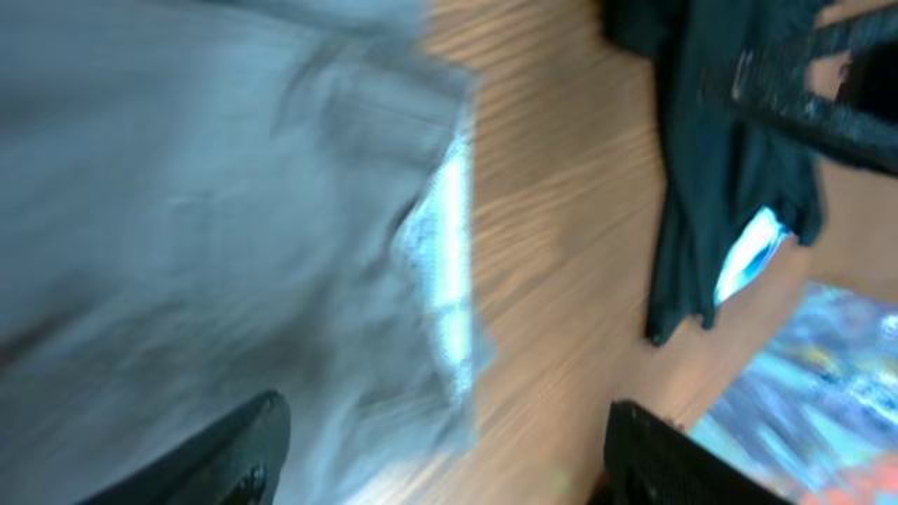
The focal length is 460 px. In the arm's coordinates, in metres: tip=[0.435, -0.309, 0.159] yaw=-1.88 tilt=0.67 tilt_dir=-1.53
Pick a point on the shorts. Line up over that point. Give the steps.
Shorts: pixel (212, 211)
Where the gripper would land: (249, 256)
Offset right in the picture ≈ -0.015 m
Offset up in the picture ≈ 0.024 m
Picture right, in the arm's axes = (cos(yaw), sin(yaw)) = (cos(-1.88), sin(-1.88)) = (-0.304, -0.953)
Picture up, in the arm's axes = (-sin(yaw), cos(yaw)) = (0.953, -0.304)
Move = offset right × picture right + offset up × picture up = -0.015 × (-0.304, -0.953) + 0.024 × (0.953, -0.304) = (0.027, 0.007) m
Goal = tip + move = (0.435, -0.309) + (0.027, 0.007) = (0.462, -0.302) m
Length of the move = √(0.027² + 0.007²) = 0.028 m
Lined up already (within 0.02 m)? 0.028 ≥ 0.02, so no
